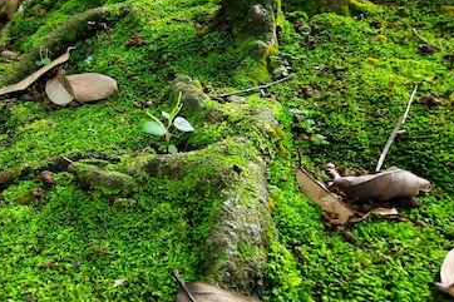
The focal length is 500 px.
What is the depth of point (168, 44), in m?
0.79
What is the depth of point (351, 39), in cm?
74.3
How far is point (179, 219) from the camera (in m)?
0.45
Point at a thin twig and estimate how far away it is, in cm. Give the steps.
Position in the image: (395, 130)
Opposite edges: (375, 172), (417, 84)
Size in pixels = sqrt((417 - 375)**2 + (172 - 84)**2) = 98 px
Real size ~ 10.5 cm
Depth = focal length * real size / size in pixels = 500 * 10.5 / 98 = 53.6 cm
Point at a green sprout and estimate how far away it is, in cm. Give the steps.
Position in the image: (168, 125)
Opposite edges: (153, 134), (182, 105)
Size in pixels = sqrt((182 - 153)**2 + (134 - 105)**2) = 41 px
Real size ~ 4.4 cm
Depth = focal length * real size / size in pixels = 500 * 4.4 / 41 = 53.7 cm
